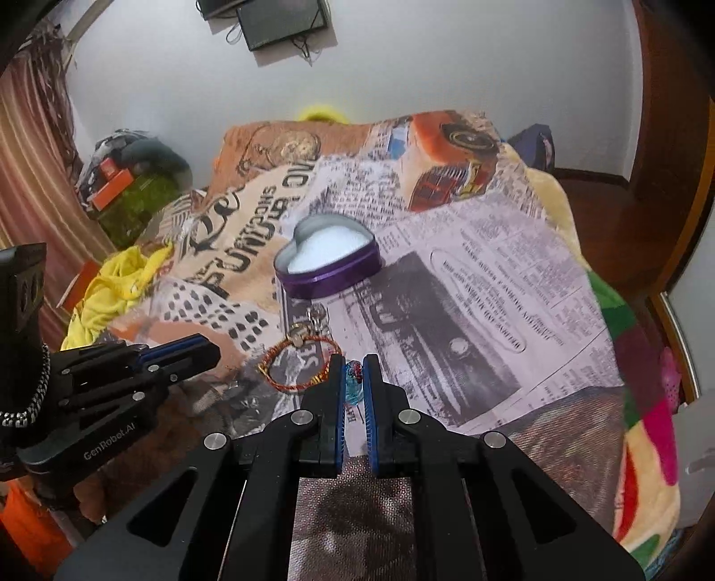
Which one is more in the foreground, the spot at pixel [371, 301] or the spot at pixel [259, 217]? Use a full sentence.

Of the spot at pixel [371, 301] and the spot at pixel [259, 217], the shallower in depth is the spot at pixel [371, 301].

depth check: the spot at pixel [252, 207] vs the spot at pixel [493, 272], which is farther
Use a full sentence.

Depth comparison of the spot at pixel [252, 207] and the spot at pixel [493, 272]: the farther is the spot at pixel [252, 207].

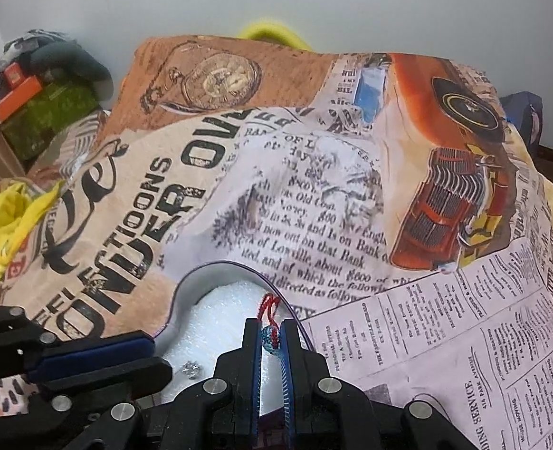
Which one is more in the foreground, the spot at pixel [467, 243] or the spot at pixel [90, 44]? Use a full sentence.

Of the spot at pixel [467, 243] and the spot at pixel [90, 44], the shallower in depth is the spot at pixel [467, 243].

depth check: the spot at pixel [83, 405] vs the spot at pixel [347, 377], which is farther
Use a full sentence.

Depth comparison of the spot at pixel [83, 405] and the spot at pixel [347, 377]: the farther is the spot at pixel [347, 377].

